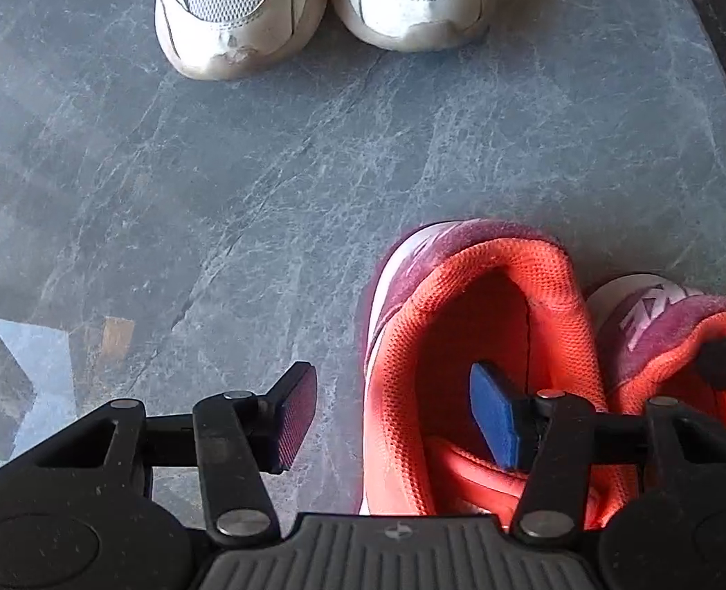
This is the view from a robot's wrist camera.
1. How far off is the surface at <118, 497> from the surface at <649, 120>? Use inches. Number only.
12.1
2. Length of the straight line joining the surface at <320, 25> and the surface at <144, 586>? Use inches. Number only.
11.4
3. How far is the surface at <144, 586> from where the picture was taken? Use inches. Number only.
2.0
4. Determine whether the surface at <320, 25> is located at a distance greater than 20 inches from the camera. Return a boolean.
False
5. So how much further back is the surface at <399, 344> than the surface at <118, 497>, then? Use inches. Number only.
3.3
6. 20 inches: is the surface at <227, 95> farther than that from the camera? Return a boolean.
False
